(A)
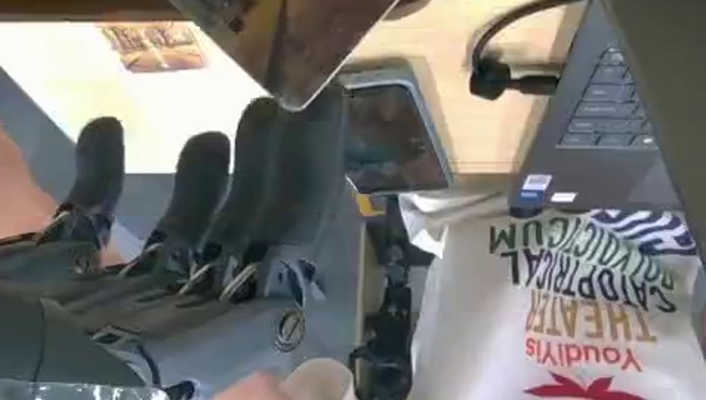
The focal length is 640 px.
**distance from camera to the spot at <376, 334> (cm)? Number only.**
194.4

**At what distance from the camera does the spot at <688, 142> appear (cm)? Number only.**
22.8

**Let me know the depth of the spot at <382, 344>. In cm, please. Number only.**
188.6

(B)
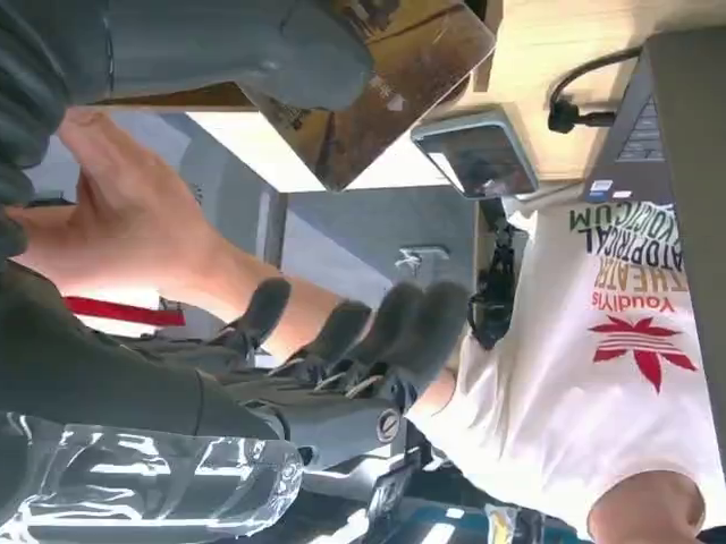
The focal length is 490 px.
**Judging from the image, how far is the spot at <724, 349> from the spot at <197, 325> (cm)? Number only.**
117.0

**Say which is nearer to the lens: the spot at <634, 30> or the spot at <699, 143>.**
spot at <699, 143>

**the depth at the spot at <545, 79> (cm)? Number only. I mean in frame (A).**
38.6

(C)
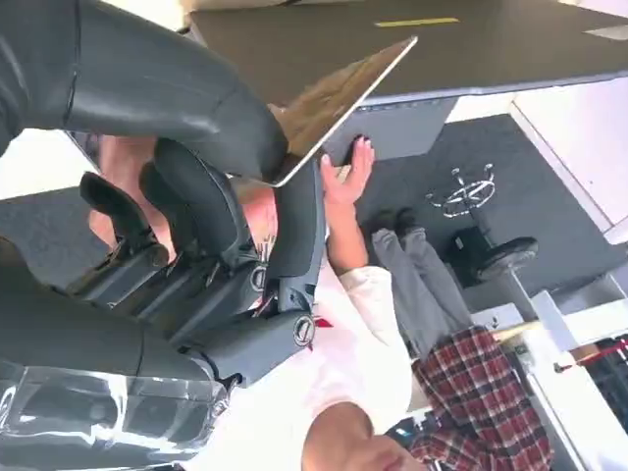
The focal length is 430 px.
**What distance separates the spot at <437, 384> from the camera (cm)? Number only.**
195.2

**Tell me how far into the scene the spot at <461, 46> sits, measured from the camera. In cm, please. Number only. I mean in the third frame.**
31.2

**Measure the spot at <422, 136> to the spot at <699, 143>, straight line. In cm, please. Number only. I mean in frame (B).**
21.5

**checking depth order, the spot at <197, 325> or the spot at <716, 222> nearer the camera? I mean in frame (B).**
spot at <716, 222>

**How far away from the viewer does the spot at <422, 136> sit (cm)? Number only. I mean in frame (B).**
41.5

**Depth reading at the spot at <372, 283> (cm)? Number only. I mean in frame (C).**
89.1

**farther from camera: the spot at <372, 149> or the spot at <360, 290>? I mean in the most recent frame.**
spot at <360, 290>

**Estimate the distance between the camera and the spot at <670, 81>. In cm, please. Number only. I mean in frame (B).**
26.7

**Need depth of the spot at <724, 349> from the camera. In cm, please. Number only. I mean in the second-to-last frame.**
18.6

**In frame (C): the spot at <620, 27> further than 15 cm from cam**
Yes

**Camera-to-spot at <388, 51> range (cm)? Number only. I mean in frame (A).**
38.0

